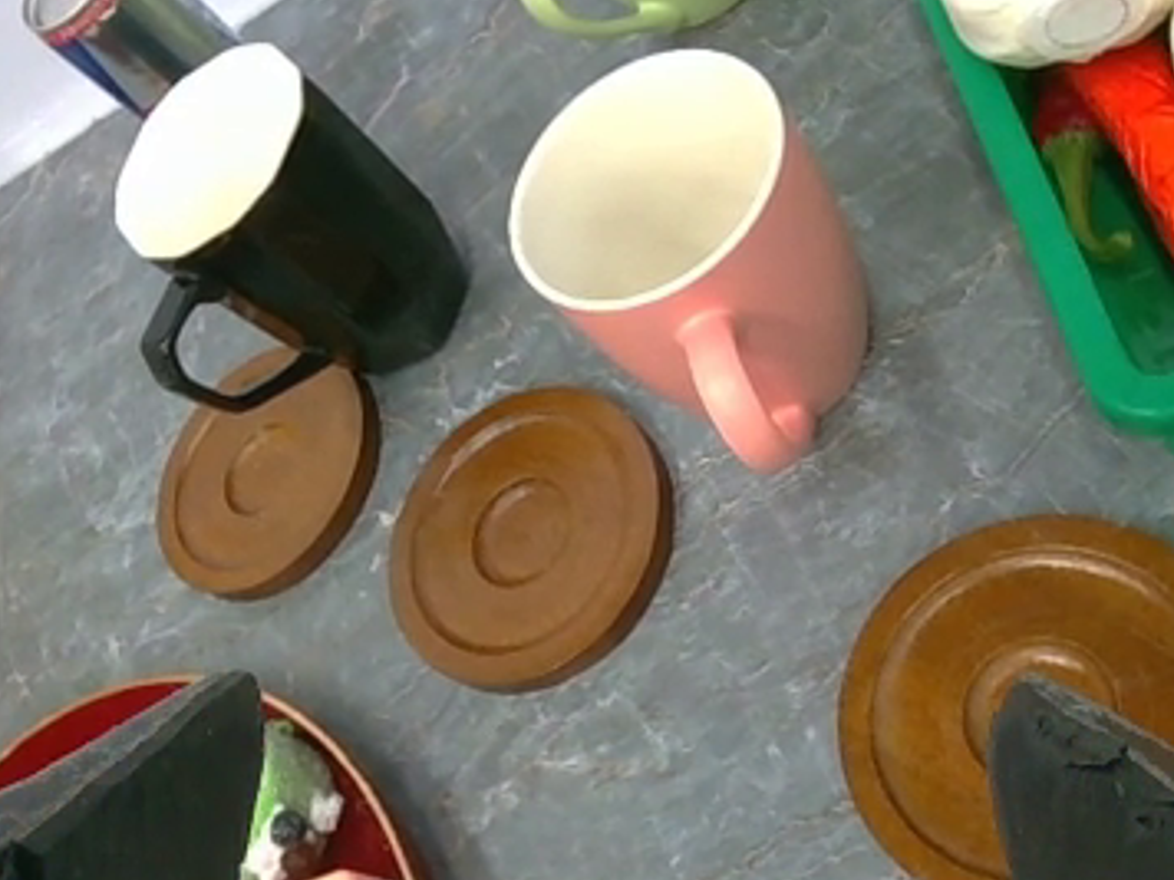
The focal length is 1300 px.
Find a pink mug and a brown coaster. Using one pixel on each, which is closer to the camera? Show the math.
Pink mug: pixel (677, 215), depth: about 39.0 cm
Brown coaster: pixel (1080, 601), depth: about 34.2 cm
Depths: 34.2 < 39.0
Closer: brown coaster
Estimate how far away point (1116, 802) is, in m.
0.11
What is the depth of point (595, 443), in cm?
43.9
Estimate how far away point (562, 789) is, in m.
0.41
